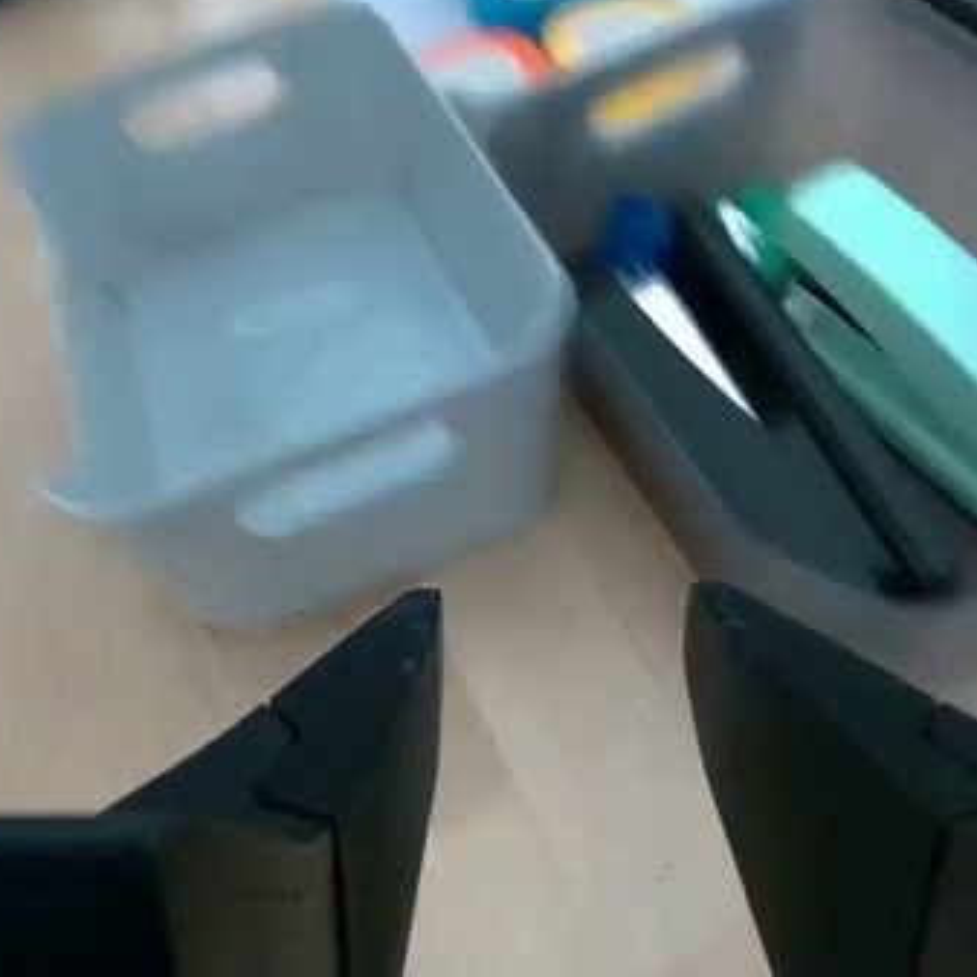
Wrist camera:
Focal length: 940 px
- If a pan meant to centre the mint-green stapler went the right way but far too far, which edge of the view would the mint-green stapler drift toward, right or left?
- Left
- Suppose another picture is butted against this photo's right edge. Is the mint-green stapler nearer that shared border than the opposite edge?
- Yes
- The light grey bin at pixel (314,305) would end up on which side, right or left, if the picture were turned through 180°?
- Right
